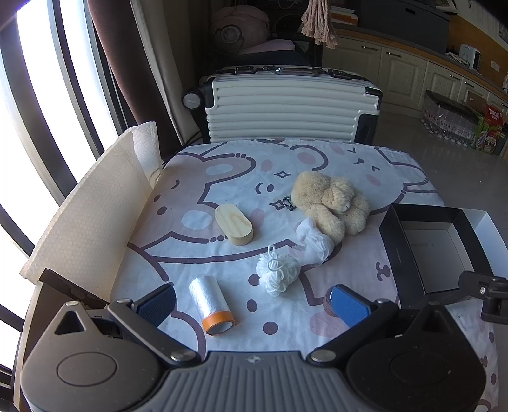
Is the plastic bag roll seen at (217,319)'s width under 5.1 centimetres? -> Yes.
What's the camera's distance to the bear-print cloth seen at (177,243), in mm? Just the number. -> 430
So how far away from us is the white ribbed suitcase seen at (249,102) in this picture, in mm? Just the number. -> 549
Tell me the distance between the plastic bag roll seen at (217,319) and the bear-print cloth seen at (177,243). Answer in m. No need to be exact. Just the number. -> 0.19
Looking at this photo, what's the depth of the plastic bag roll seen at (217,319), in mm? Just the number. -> 295
